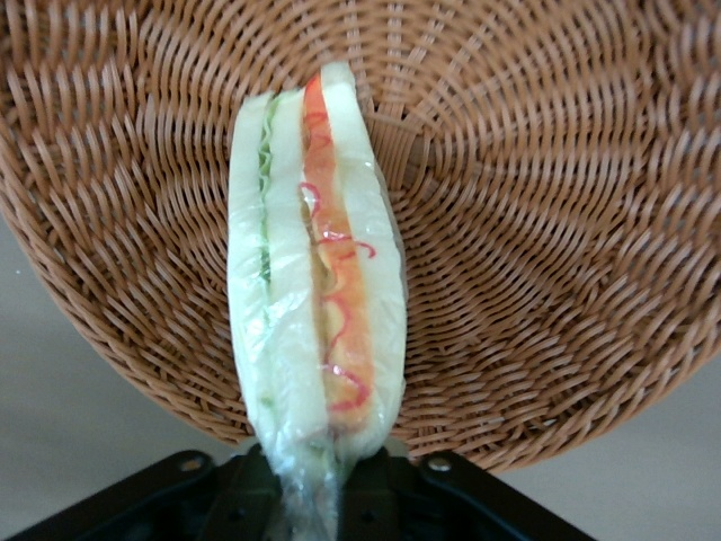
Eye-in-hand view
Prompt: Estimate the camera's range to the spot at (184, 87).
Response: Around 183mm.

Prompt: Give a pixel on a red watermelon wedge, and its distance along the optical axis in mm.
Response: Red watermelon wedge not found.

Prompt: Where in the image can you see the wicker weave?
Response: (541, 225)

